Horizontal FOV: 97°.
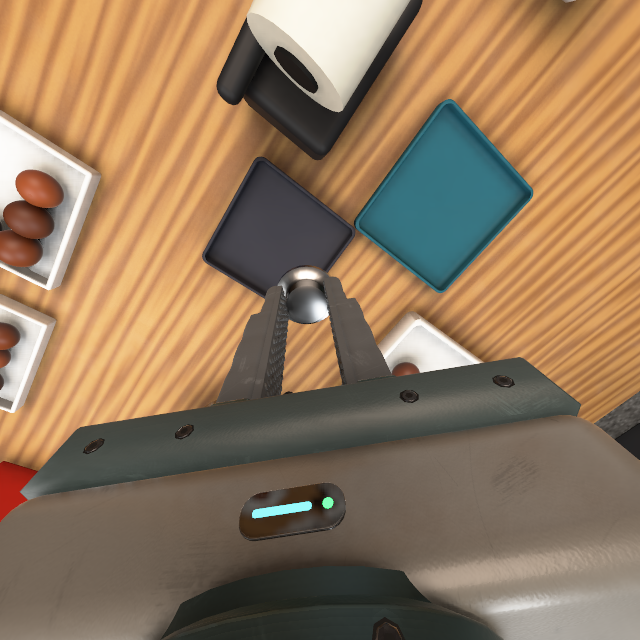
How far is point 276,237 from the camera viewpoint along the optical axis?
35.3cm

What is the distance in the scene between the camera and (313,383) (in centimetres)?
46.1

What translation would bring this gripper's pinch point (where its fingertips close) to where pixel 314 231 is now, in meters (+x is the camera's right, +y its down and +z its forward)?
(0.004, -0.094, 0.146)

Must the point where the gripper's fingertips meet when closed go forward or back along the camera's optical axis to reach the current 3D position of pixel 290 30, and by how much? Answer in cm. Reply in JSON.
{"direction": "back", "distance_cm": 4.8}

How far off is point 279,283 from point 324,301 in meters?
0.04

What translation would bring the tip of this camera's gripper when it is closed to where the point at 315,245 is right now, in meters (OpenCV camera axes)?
(0.005, -0.078, 0.154)

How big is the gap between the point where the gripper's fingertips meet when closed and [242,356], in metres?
0.10

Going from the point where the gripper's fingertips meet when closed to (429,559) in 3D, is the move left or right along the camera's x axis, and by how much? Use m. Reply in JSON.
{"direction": "right", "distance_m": 0.027}

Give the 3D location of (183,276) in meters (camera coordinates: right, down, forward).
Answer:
(-0.180, -0.057, 0.370)

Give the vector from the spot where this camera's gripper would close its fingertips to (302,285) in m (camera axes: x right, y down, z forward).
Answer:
(-0.002, -0.007, -0.009)

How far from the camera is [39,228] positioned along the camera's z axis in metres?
0.30

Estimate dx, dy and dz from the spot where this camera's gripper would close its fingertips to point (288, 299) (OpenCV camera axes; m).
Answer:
(-0.012, 0.002, -0.006)

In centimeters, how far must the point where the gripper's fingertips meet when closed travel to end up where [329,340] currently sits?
22.7

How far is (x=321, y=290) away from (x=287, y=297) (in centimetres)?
2.5

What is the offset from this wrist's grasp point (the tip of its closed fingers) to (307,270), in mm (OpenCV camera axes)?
(1, -20, 2)

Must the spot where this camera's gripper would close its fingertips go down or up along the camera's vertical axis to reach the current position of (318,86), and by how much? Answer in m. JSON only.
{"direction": "up", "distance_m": 0.149}

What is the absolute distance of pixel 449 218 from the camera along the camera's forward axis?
0.36 m

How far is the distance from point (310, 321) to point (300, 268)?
0.131 feet

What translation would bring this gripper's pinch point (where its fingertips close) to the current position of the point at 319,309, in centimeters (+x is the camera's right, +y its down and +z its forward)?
(1.0, 0.9, -0.2)

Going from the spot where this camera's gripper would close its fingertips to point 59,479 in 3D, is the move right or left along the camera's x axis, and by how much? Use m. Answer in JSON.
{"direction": "left", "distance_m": 0.050}
